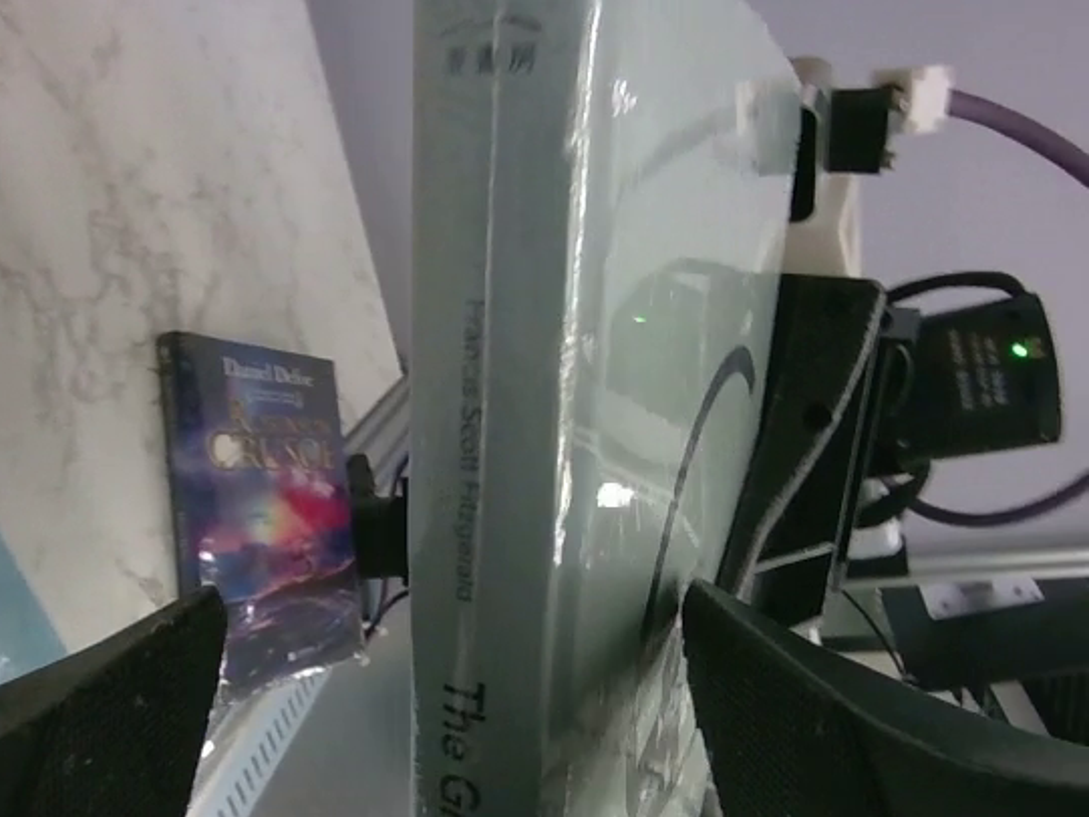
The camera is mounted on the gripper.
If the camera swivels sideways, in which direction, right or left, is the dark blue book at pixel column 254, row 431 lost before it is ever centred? right
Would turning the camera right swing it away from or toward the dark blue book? away from
